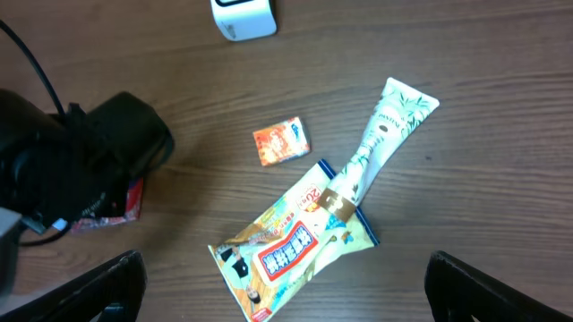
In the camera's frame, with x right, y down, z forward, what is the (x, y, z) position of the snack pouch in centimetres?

(1.1, 11.8, 39.6)

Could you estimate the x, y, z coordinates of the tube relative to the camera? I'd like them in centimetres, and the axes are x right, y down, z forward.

(12.5, -3.2, 37.2)

